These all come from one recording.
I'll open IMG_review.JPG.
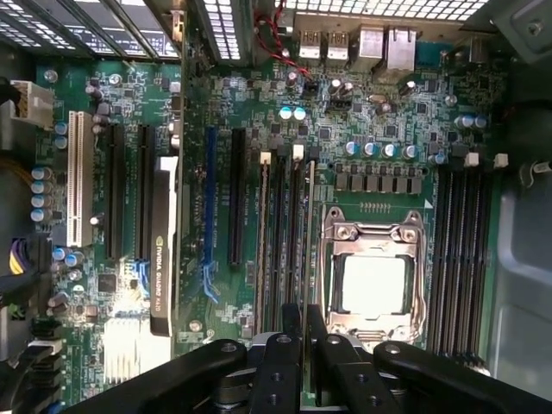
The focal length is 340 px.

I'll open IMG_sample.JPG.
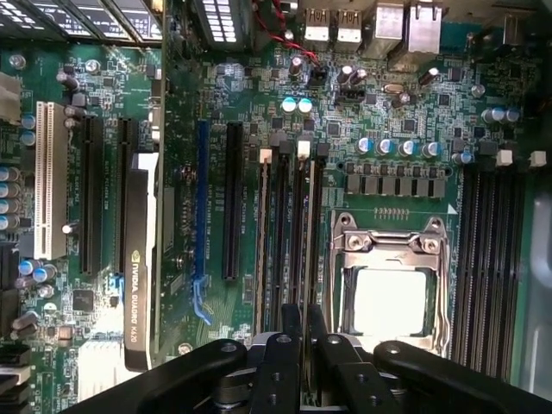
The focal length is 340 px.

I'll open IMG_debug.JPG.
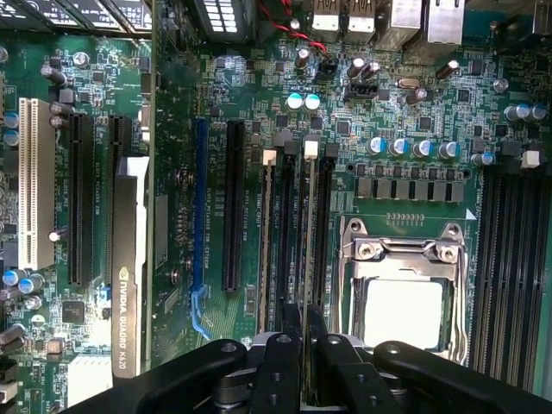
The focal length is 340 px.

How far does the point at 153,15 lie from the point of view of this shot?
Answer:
around 11.0 centimetres
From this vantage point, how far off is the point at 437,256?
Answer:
around 18.8 centimetres
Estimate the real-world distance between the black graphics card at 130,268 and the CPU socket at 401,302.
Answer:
around 14.1 centimetres
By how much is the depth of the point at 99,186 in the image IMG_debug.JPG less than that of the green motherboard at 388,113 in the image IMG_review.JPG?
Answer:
5.1 centimetres
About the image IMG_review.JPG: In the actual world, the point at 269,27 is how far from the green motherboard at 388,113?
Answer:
around 9.7 centimetres
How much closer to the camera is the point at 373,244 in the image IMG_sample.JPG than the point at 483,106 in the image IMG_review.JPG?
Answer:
3.5 centimetres
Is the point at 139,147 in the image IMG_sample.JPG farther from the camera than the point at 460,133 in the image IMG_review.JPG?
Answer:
no
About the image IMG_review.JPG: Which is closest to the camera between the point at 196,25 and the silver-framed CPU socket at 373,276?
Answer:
the point at 196,25
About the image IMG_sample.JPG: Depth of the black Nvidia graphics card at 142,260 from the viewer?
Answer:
around 13.2 centimetres
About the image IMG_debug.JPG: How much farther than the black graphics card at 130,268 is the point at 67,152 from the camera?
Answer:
around 6.4 centimetres
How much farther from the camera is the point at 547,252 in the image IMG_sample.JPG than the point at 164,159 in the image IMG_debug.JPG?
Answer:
8.1 centimetres
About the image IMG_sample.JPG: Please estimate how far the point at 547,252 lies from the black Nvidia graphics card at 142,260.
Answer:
around 23.0 centimetres
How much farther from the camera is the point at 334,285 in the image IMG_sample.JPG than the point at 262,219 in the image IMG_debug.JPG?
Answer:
2.9 centimetres
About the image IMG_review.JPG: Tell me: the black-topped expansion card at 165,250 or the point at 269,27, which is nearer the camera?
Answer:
the black-topped expansion card at 165,250
